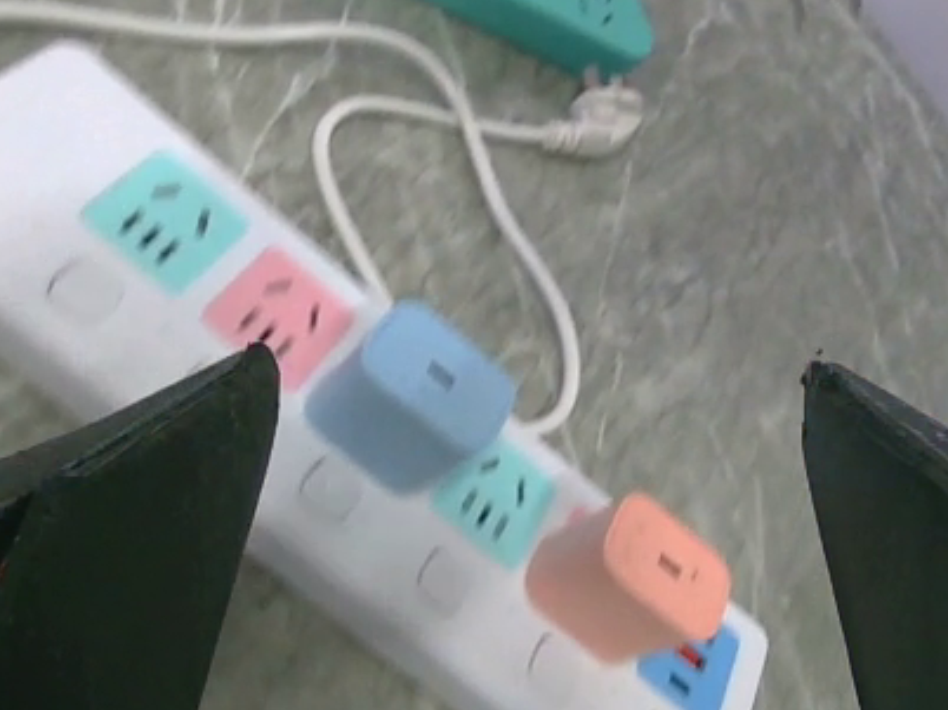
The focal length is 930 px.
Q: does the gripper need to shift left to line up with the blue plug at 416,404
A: Yes.
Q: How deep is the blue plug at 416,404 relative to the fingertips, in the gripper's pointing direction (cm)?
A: 4.0 cm more.
